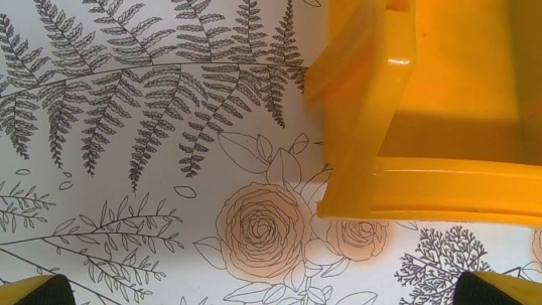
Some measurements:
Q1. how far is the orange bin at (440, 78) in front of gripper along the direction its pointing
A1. 4.6 in

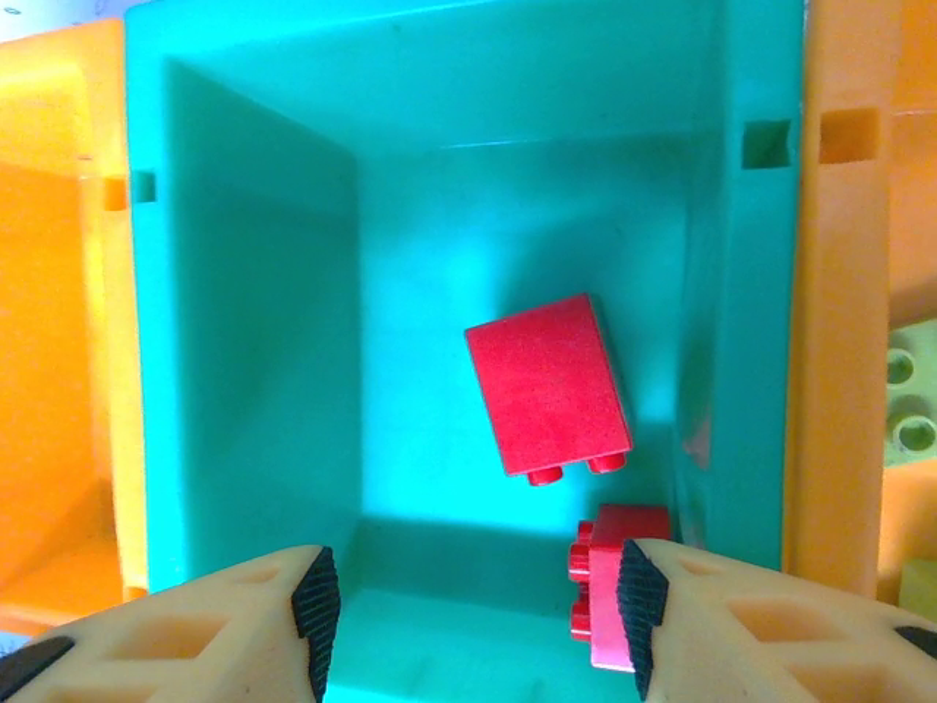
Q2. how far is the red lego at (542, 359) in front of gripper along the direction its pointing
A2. 2.1 in

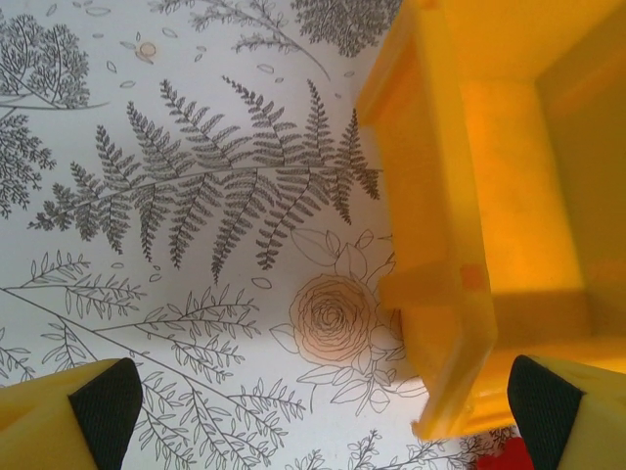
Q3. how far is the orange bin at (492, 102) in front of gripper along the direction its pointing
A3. 6.0 in

